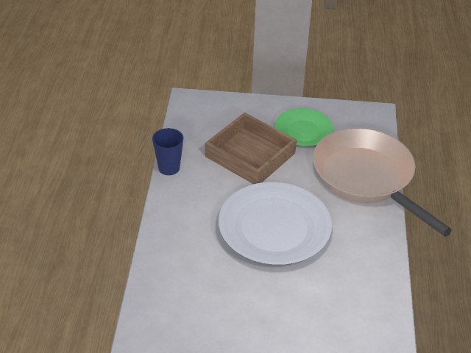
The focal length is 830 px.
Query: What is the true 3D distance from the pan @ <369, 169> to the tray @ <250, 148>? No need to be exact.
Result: 29 cm
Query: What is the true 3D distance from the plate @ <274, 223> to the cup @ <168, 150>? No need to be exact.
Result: 30 cm
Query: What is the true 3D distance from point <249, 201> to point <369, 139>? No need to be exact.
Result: 36 cm
